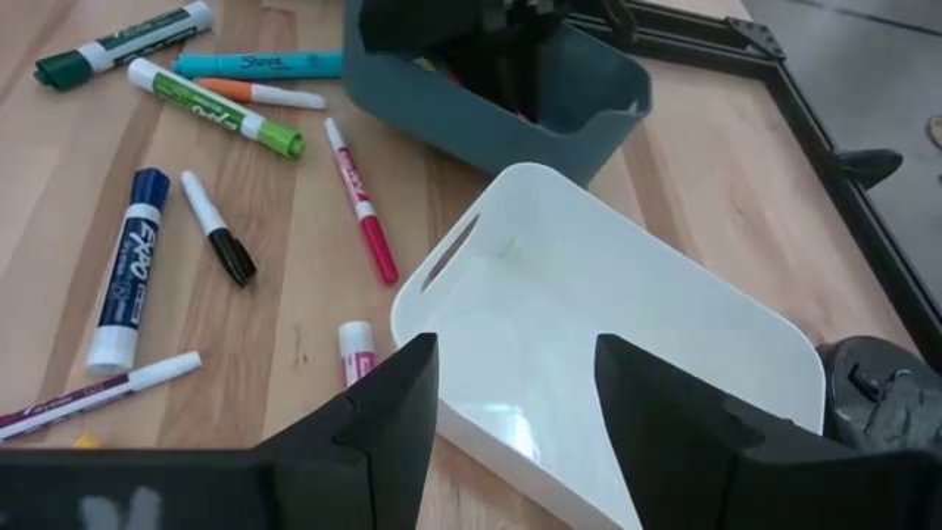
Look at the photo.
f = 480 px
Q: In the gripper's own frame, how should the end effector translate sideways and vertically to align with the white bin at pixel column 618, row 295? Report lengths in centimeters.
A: 7.8 right; 6.4 down
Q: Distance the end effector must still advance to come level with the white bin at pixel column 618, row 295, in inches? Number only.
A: 6.9
